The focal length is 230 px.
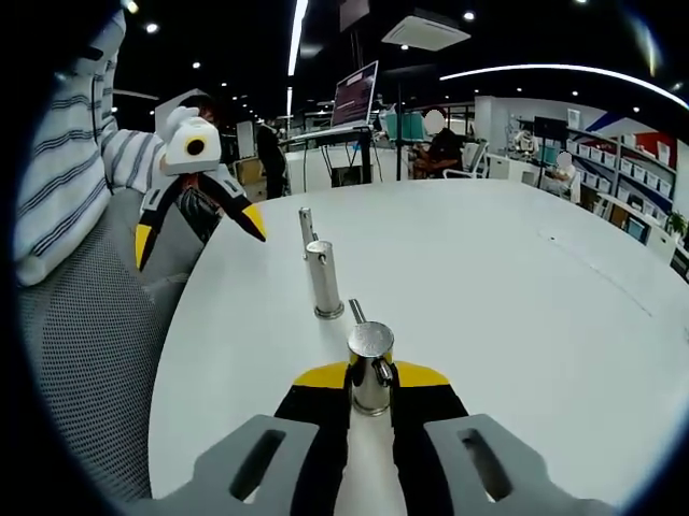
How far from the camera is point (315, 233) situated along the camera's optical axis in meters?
0.343

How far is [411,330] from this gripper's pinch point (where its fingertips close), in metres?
0.060

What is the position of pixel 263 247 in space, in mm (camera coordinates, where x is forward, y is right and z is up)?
(313, -141, 22)

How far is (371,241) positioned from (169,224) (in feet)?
1.091

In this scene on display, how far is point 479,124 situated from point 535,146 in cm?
222.1

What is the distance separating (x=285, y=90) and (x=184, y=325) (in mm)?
5741

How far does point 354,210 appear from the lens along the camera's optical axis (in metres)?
0.437

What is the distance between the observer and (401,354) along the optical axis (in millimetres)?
153

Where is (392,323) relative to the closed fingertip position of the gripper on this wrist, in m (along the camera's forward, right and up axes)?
(0.055, 0.023, 0.013)

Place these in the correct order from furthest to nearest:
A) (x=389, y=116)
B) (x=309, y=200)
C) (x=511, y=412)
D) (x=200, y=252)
(x=389, y=116)
(x=309, y=200)
(x=200, y=252)
(x=511, y=412)

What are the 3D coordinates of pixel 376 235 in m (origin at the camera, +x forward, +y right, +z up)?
(0.326, 0.024, 0.039)

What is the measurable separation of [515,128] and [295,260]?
6191 mm

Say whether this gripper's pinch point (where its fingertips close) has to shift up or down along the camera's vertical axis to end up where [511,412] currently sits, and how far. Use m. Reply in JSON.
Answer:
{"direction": "down", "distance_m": 0.034}

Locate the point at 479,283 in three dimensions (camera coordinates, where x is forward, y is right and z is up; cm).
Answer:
(21.8, 12.8, -2.2)

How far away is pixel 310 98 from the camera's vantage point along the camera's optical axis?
14.095ft

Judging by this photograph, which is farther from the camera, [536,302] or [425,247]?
[425,247]

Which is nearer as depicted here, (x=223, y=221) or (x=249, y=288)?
(x=249, y=288)

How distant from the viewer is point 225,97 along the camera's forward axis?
3411 mm

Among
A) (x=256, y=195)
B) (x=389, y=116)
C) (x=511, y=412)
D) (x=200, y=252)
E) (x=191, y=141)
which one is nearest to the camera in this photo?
(x=511, y=412)

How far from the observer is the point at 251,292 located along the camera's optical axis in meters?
0.220

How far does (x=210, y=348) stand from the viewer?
15.3cm

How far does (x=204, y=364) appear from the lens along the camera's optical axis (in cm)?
13.8

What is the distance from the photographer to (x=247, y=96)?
3801mm

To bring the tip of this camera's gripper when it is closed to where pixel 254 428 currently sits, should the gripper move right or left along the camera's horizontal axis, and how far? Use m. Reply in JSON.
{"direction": "left", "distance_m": 0.036}

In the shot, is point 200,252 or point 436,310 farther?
point 200,252

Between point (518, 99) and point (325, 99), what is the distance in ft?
15.688

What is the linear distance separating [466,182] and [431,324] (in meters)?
0.701
